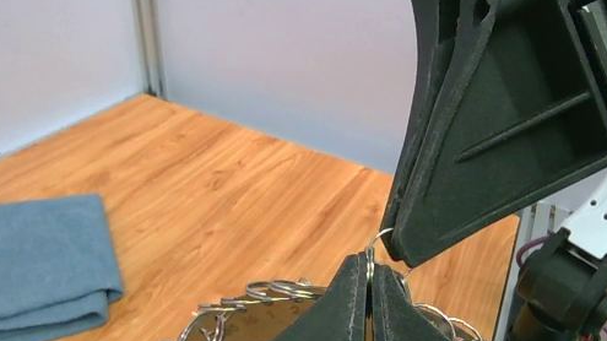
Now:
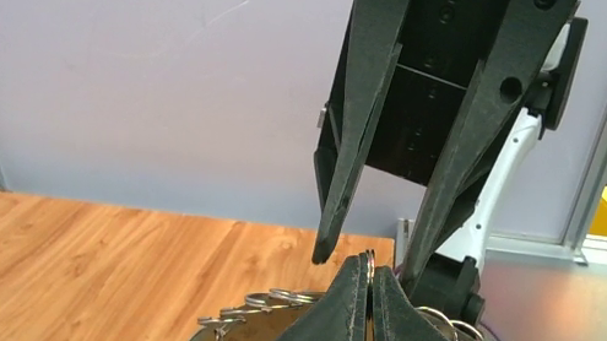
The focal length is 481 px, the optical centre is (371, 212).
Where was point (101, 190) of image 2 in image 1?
[245, 114]
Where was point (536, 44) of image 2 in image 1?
moved
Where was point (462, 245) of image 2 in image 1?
[604, 241]
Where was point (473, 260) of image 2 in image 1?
out of view
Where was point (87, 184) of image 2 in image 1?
[234, 106]
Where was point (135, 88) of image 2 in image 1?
[293, 20]
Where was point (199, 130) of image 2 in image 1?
[345, 70]
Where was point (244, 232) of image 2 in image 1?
[370, 179]
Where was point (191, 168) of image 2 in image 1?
[330, 107]
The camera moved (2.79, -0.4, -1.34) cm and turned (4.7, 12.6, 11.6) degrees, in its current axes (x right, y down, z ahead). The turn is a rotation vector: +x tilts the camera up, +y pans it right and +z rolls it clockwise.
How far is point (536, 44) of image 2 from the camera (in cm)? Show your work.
Match in image 1: it moved, so can't triangulate
Depth by eye ≈ 16.5 cm
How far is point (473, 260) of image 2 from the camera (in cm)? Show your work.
Match in image 1: out of view, so can't triangulate
Depth by eye ≈ 47.9 cm
